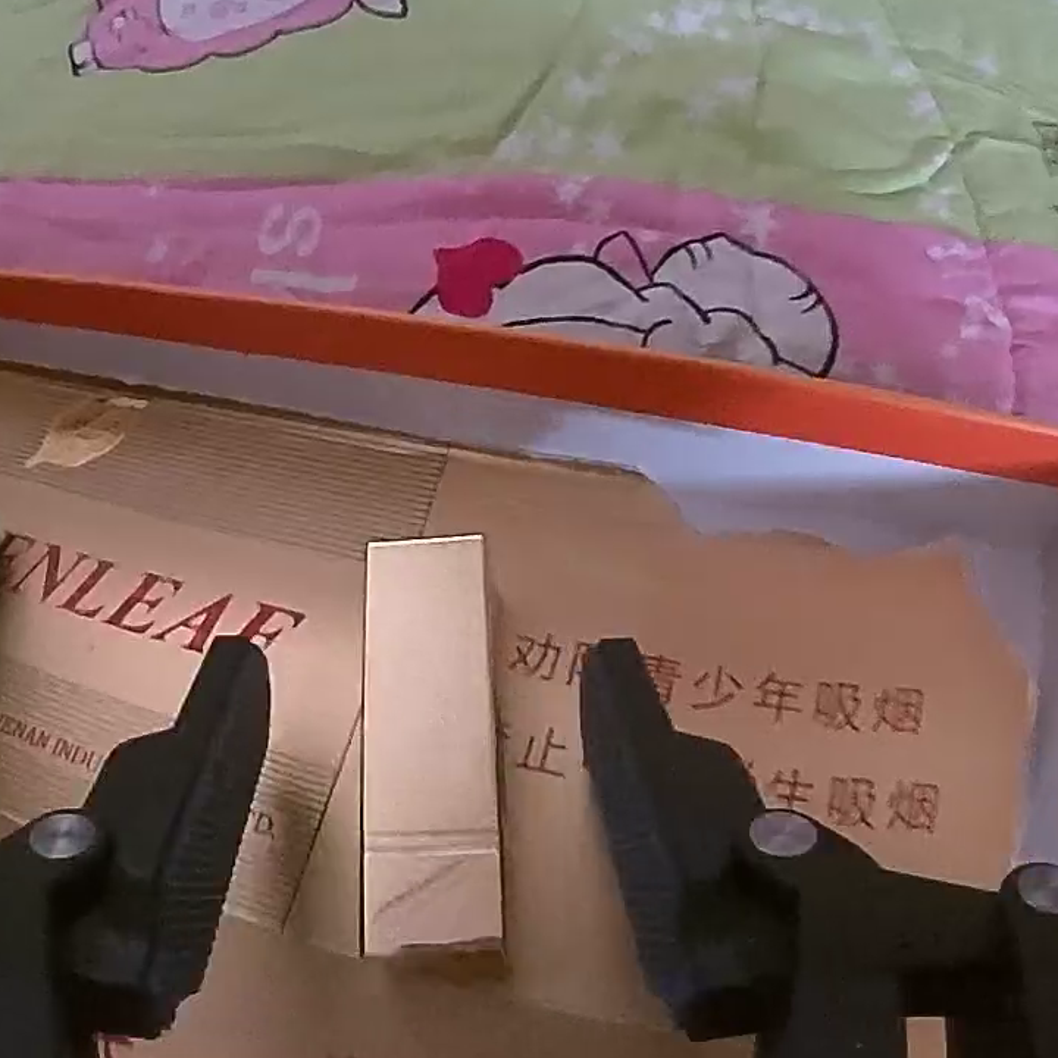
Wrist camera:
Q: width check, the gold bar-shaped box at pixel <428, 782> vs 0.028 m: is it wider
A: no
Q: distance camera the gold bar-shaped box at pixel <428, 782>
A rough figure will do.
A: 0.11 m
